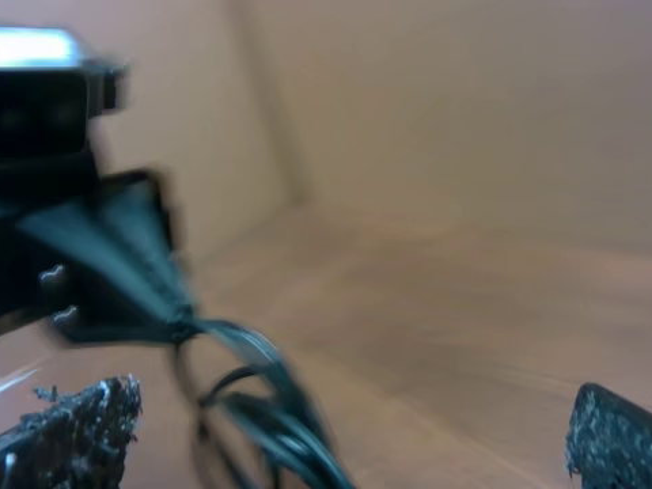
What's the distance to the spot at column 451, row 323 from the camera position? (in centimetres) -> ~58.3 centimetres
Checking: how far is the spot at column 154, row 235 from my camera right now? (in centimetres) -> ~19.7 centimetres
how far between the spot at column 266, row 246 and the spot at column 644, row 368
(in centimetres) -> ~75.6 centimetres
